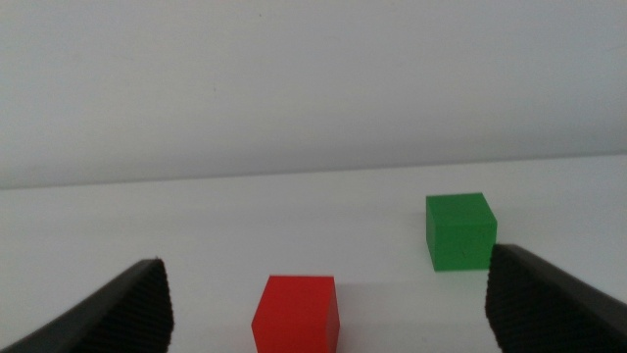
> Teleop check — nudging the hand 19cm forward, would it still be short of the red cube at column 297, row 313?
nope
> how much to nudge the hand left or right for the red cube at column 297, row 313
(Unit: cm) Leave out the unit. Use signs: + is right.
-1.6
> Gripper-frame vertical error to the red cube at column 297, row 313, in cm? Leave out the unit. Positive means up.
-10.5
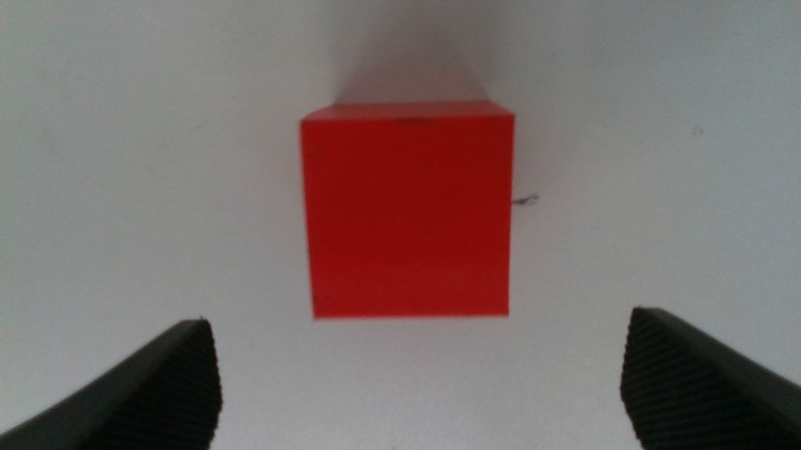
> Teleop check — nudging the hand 6cm forward, would it still be short of the red cube at column 407, row 214?
nope
> how much to nudge the hand left or right for the red cube at column 407, row 214
(Unit: cm) Leave out the unit. Positive means right.
-0.4
> Gripper-frame vertical error to the red cube at column 407, row 214, in cm? Leave out the unit. Use signs: + is up.
2.8
